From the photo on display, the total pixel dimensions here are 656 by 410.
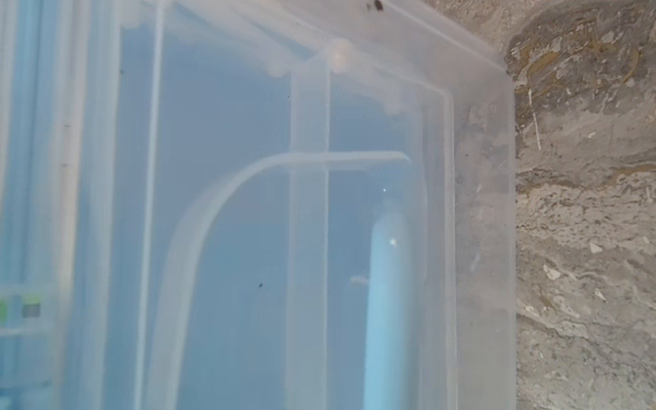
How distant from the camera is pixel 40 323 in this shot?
10.1 cm

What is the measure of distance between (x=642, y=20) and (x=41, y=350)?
0.221 metres

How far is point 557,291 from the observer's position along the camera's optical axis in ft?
0.557

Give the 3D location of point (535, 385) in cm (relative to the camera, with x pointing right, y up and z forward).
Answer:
(8.8, -7.2, 17.2)

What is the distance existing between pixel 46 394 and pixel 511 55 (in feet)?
0.661

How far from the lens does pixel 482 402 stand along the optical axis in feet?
0.602

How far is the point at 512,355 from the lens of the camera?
17.8 cm

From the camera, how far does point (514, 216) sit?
0.183 metres

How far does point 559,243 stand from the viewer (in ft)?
0.561

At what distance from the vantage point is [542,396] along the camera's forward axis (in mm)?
170

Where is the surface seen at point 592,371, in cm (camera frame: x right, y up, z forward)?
(10.6, -6.3, 16.0)

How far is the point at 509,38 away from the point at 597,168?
7.0 cm

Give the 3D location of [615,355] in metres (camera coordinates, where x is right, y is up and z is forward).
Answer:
(0.113, -0.055, 0.155)

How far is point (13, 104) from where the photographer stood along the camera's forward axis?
103 mm

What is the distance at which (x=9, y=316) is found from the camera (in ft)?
0.326
